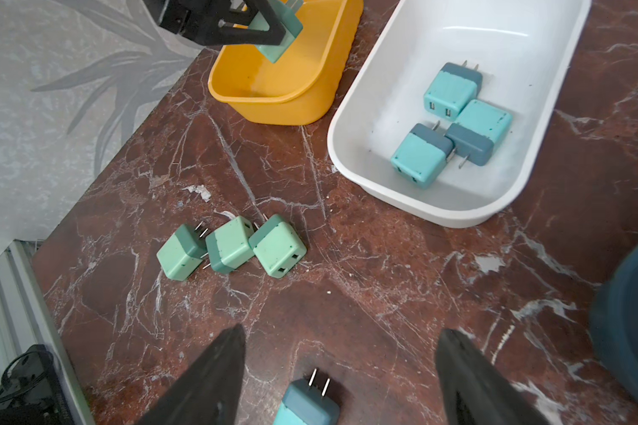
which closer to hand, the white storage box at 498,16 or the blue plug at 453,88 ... the blue plug
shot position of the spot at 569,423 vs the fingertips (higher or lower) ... lower
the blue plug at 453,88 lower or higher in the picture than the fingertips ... higher
